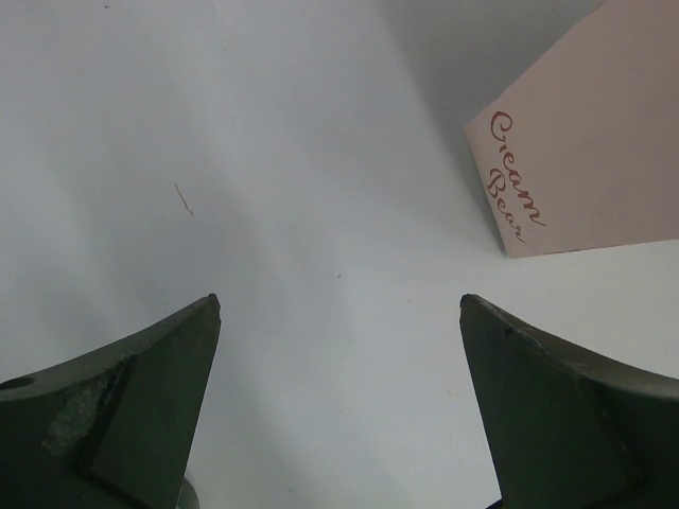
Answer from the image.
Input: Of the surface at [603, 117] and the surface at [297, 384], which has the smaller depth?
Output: Should be the surface at [603, 117].
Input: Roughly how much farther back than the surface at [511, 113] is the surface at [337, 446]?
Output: by 6.5 centimeters
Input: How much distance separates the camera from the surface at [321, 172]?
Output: Approximately 31.0 centimeters.
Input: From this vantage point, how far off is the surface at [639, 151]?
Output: About 16.8 centimeters.
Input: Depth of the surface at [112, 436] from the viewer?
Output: The depth is 8.1 centimeters.
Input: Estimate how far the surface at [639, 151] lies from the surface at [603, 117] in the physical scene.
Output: Around 2.1 centimeters, point to point.
